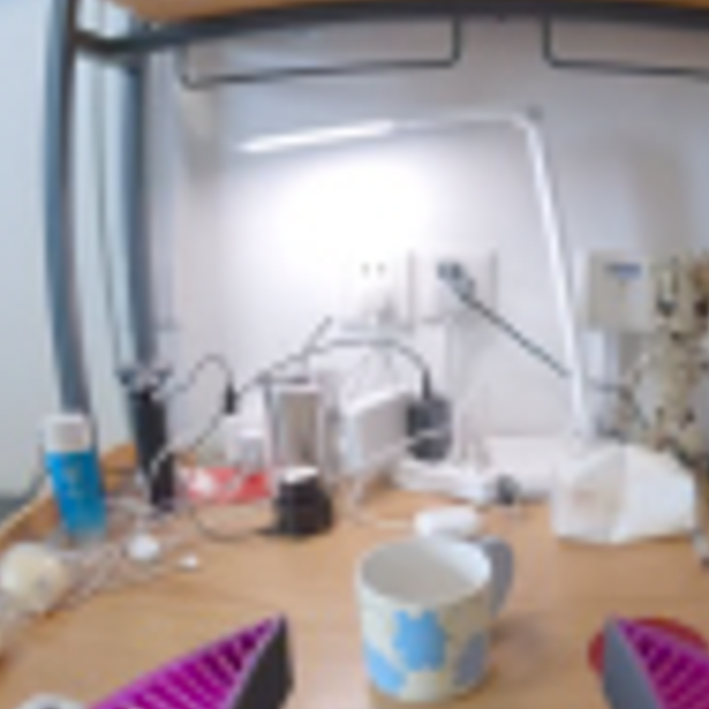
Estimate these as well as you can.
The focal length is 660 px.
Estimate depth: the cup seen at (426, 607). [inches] Roughly 13.9 in
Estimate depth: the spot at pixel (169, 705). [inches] Roughly 4.1 in
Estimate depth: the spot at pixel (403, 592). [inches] Roughly 16.9 in
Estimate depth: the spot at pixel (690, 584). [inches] Roughly 18.4 in
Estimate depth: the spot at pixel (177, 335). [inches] Roughly 33.3 in
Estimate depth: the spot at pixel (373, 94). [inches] Roughly 29.1 in
